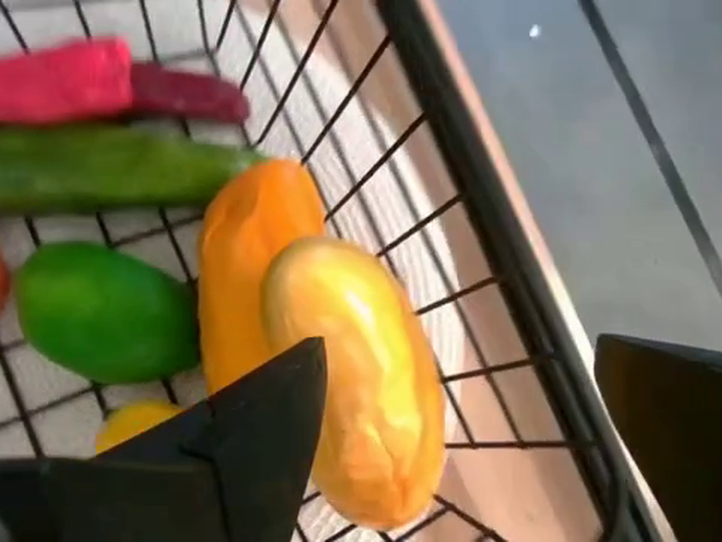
Question: To centre the green cucumber in the frame, would a left or right pan of the camera help?
Answer: left

Question: After applying np.flipud to the image, which would appear higher, the red chili at x=32, y=79 or the green cucumber?
Answer: the green cucumber

Question: To keep the green fruit at x=107, y=313 in the shot while discarding one half, right or left, which half goes?
Answer: right

